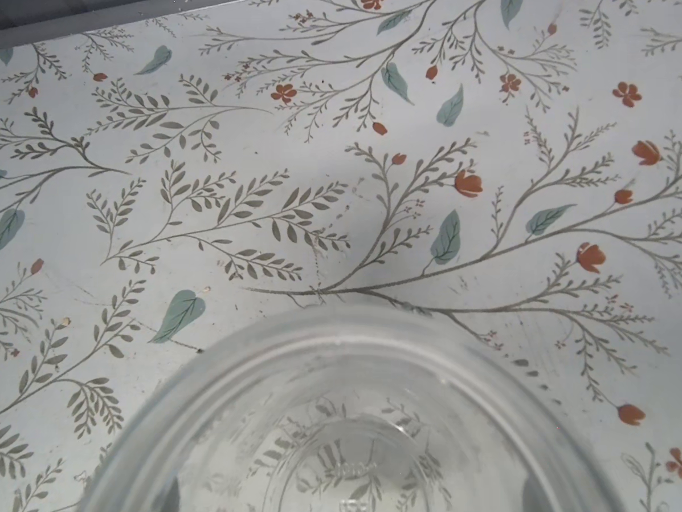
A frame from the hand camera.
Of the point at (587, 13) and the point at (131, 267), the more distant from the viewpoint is the point at (587, 13).
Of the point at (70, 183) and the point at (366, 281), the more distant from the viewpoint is the point at (70, 183).
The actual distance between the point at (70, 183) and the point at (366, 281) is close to 188 millimeters.
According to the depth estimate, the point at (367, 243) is 215 millimeters from the camera.
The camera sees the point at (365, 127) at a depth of 241 millimeters.
